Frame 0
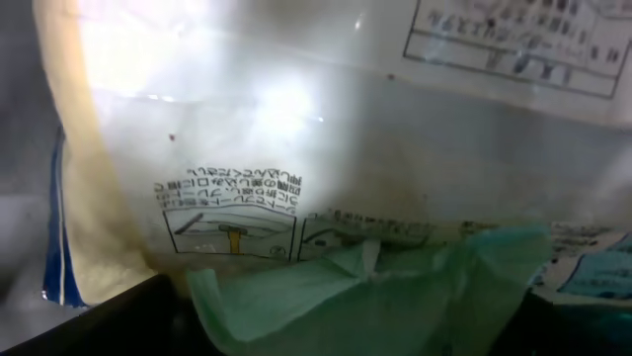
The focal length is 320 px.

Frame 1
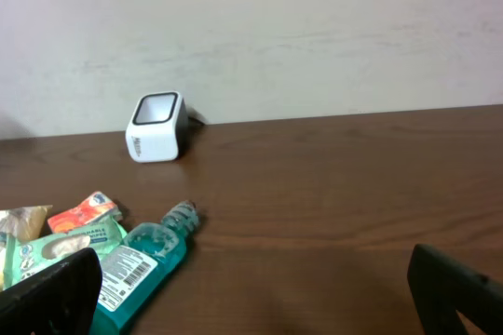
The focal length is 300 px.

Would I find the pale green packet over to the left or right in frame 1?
left
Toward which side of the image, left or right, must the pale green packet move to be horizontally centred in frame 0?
left
